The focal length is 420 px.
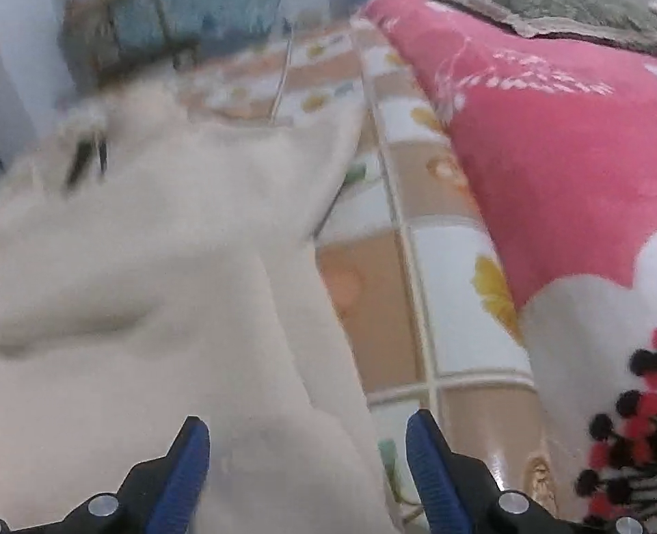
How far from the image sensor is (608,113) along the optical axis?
263 mm

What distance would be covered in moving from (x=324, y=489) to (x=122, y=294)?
0.490ft

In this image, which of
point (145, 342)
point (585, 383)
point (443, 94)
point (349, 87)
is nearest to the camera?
point (585, 383)

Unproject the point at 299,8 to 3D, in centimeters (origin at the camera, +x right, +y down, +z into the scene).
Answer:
(-12.1, -129.6, 181.0)

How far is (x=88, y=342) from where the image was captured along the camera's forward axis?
0.195 m

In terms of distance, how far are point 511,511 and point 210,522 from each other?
9.6 centimetres

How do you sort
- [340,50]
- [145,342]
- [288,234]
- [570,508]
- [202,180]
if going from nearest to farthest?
[570,508]
[145,342]
[288,234]
[202,180]
[340,50]

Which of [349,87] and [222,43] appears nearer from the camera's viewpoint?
[349,87]

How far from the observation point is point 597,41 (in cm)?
50.0

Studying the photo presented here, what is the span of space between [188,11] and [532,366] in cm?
220.2

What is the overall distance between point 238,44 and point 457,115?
6.399 feet

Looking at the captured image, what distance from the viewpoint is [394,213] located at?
234 millimetres

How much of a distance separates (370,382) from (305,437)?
0.039 meters

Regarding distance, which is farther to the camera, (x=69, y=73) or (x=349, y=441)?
(x=69, y=73)

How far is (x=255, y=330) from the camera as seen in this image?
17.1cm

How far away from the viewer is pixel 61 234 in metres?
0.271

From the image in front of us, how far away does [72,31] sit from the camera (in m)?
1.624

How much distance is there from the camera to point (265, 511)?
117mm

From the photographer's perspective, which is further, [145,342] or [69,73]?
[69,73]

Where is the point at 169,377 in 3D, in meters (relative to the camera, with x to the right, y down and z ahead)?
(-0.068, 0.046, 0.166)

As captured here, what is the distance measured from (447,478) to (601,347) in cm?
10.3

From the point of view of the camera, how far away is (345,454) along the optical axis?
0.127 metres

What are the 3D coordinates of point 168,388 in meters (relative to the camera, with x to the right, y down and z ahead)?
(-0.067, 0.050, 0.162)
